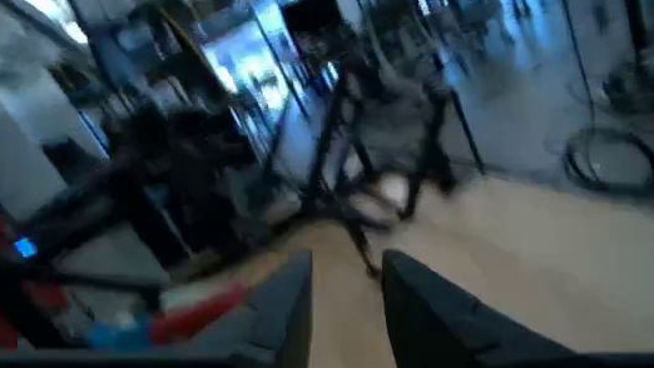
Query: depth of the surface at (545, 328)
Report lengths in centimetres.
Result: I'd say 29.3 cm.
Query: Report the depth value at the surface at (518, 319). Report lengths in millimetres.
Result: I'd say 309 mm.
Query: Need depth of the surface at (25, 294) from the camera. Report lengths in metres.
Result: I'd say 0.684 m.
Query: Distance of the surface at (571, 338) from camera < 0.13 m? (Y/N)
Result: N
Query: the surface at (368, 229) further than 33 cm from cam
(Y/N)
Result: Y
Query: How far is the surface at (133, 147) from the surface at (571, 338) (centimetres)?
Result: Roughly 57.1 cm in a straight line.
